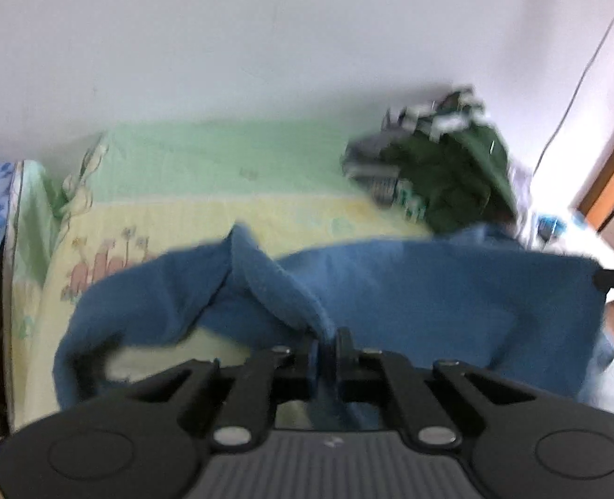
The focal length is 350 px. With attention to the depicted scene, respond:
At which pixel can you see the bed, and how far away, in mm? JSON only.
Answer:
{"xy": [214, 182], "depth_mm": 463}

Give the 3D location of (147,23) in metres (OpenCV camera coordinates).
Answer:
(-0.257, -0.350, 0.421)

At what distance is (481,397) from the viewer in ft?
0.218

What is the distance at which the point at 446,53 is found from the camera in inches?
23.30

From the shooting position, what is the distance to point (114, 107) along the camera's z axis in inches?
19.68

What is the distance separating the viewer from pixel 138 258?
0.336 meters

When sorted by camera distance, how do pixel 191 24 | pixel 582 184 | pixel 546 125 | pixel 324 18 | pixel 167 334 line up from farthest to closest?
pixel 582 184, pixel 546 125, pixel 324 18, pixel 191 24, pixel 167 334

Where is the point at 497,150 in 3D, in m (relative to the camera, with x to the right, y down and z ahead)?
(0.355, -0.189, 0.571)

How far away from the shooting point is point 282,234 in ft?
1.368

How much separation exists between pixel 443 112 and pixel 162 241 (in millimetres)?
518

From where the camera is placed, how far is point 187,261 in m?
0.286

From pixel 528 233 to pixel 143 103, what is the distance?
0.695 metres

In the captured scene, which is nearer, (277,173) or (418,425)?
(418,425)

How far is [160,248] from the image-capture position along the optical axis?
1.163ft

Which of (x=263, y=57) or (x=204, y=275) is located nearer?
(x=204, y=275)

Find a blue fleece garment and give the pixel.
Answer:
(443, 294)

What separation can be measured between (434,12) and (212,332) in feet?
2.142

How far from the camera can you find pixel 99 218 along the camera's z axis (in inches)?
14.29

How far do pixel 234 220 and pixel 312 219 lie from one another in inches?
4.01
